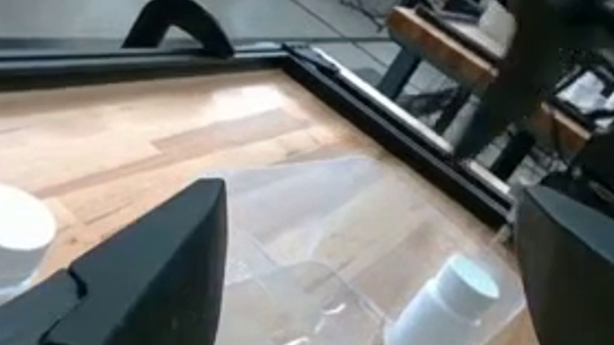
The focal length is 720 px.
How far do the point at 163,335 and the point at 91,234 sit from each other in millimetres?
345

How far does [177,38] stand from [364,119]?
0.754 ft

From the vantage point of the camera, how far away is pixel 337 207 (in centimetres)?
60.2

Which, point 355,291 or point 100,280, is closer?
point 100,280

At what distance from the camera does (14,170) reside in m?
0.412

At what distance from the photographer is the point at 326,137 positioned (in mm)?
734

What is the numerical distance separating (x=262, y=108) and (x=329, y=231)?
0.629ft

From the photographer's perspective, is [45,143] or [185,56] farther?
[185,56]

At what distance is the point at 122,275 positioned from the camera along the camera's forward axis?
0.246ft

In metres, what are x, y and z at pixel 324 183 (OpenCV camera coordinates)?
(0.015, 0.008, 0.632)

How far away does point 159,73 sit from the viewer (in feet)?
2.060

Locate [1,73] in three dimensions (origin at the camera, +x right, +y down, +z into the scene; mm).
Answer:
(-201, -66, 466)

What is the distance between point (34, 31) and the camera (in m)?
2.612

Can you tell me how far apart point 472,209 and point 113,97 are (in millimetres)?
408

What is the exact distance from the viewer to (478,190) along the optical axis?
2.596 ft

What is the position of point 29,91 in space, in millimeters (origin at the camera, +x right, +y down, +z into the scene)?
(-193, -57, 494)

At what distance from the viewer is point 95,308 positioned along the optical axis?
0.224 feet

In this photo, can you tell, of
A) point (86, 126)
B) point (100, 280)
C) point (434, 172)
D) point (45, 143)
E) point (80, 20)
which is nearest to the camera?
point (100, 280)

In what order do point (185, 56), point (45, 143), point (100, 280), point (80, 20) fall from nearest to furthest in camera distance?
point (100, 280), point (45, 143), point (185, 56), point (80, 20)

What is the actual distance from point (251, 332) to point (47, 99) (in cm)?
22.3

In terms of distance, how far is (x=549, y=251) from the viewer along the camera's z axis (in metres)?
0.096

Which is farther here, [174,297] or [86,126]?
[86,126]

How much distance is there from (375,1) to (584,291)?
4536mm
